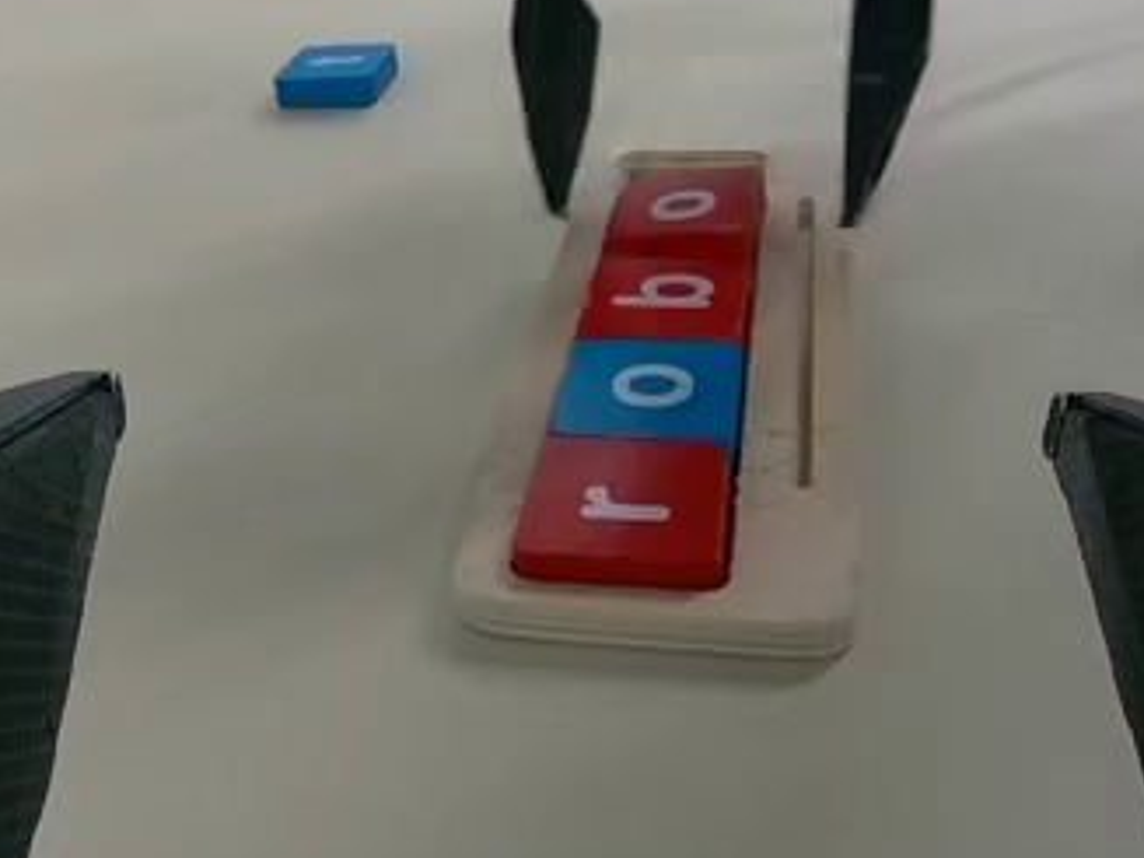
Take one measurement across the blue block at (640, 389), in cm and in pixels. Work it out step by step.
Actual size ≈ 3.2 cm
Endpoints: (566, 385), (740, 396)
Size in the image = √((740 - 566)² + (396 - 385)²) = 174 px
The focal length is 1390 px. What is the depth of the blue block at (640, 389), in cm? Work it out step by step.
Distance from the camera = focal length · actual size / size in the image = 1390 · 3.2 / 174 = 25.6 cm
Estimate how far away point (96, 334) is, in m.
0.325
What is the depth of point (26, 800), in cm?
8.3
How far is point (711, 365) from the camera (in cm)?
26.1
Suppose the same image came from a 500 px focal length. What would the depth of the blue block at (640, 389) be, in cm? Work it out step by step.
Distance from the camera = focal length · actual size / size in the image = 500 · 3.2 / 174 = 9.2 cm
